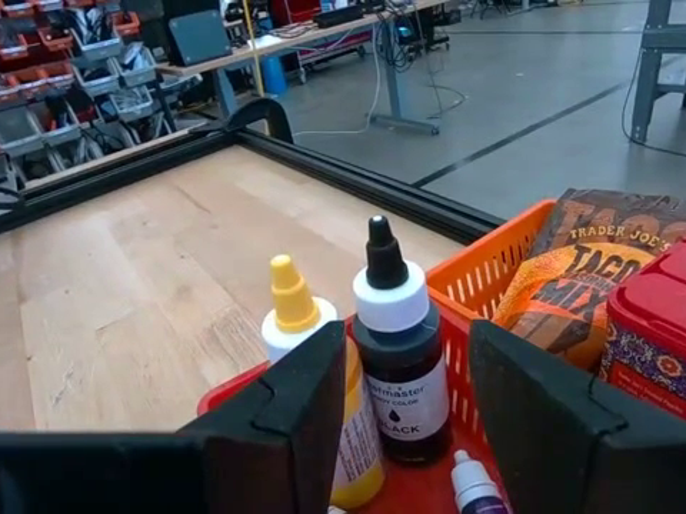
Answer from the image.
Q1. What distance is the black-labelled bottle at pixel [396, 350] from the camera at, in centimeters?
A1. 16.6 cm

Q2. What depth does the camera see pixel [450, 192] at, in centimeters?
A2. 224.5 cm

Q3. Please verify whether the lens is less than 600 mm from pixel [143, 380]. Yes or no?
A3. yes

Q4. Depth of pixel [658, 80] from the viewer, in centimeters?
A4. 220.7 cm

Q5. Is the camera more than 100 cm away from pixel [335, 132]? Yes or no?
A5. yes

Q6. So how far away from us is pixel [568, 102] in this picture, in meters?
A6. 2.998 m

